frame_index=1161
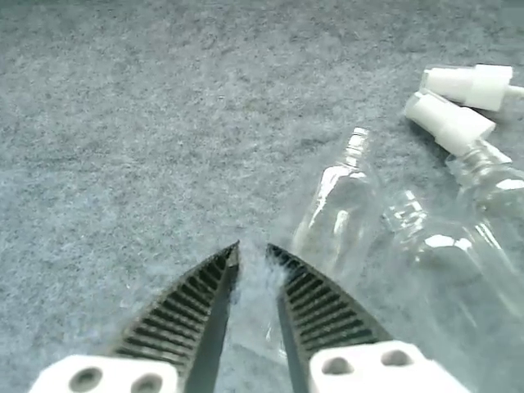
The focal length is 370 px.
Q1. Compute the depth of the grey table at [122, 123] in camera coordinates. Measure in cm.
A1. 22.4

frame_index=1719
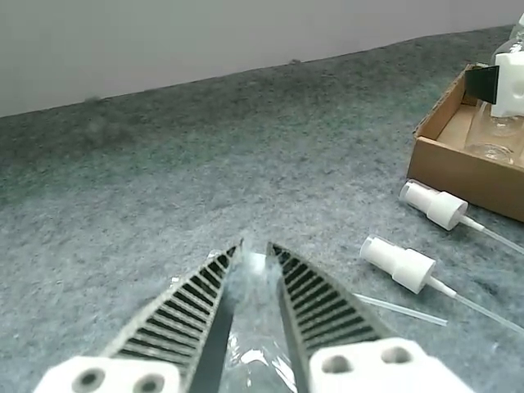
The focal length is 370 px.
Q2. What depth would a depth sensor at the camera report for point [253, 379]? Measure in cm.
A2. 19.2

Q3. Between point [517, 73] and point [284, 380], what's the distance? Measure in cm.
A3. 21.7

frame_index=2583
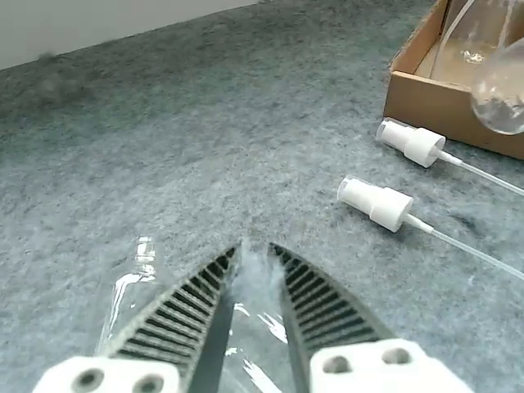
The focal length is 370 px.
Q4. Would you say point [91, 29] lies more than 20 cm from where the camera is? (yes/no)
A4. yes

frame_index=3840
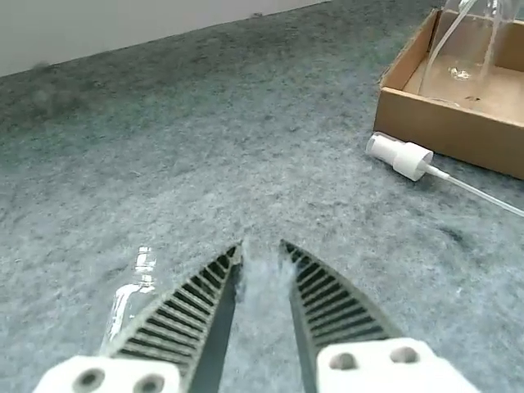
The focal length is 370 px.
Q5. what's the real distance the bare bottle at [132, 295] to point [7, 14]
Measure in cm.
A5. 33.3

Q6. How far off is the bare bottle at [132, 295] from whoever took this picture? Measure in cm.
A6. 21.6

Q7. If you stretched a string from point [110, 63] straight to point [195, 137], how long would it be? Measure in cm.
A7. 17.5

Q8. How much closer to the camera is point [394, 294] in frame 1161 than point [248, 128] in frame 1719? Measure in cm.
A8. 19.3

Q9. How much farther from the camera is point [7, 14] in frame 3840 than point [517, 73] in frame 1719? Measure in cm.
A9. 15.1

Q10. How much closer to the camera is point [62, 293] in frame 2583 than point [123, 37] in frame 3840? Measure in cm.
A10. 20.4

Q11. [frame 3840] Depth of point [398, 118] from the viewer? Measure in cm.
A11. 28.0

